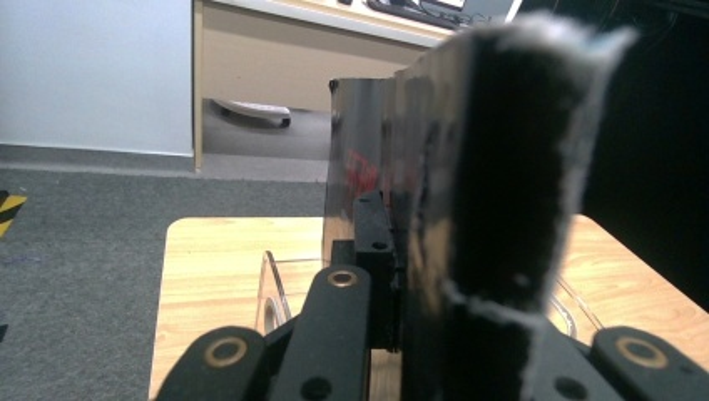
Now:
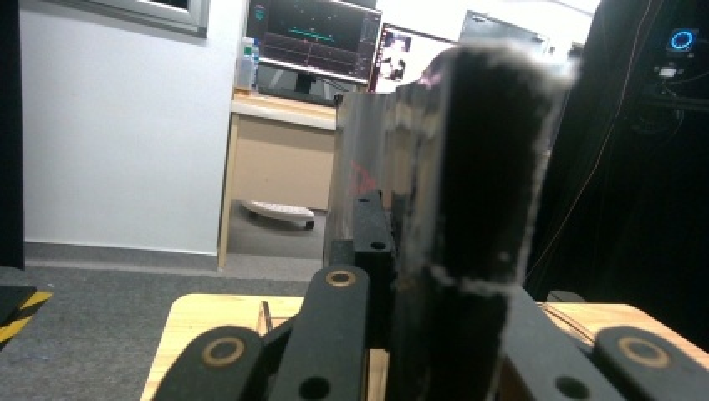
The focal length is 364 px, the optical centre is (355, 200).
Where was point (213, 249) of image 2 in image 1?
[188, 151]
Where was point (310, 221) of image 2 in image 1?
[286, 118]
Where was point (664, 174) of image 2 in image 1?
[642, 81]
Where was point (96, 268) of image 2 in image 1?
[66, 170]
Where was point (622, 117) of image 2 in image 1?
[616, 17]
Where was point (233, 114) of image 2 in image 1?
[195, 0]
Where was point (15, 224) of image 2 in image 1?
out of view
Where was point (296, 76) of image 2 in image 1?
out of view
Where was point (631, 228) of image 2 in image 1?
[599, 133]
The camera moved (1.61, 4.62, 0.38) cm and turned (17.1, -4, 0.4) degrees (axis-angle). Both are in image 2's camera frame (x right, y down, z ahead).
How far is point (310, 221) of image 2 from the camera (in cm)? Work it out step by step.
In image 1: (286, 118)
Lens distortion: small
With the camera's turn undone = (286, 118) rotated by (-17.1, 4, -0.4) degrees = (313, 229)
Disparity in y = 229 − 221 = 8 px, too small to triangulate
Depth ≈ 212.5 cm
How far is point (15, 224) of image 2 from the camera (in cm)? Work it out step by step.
In image 1: out of view, so can't triangulate
Depth ≈ 107.5 cm
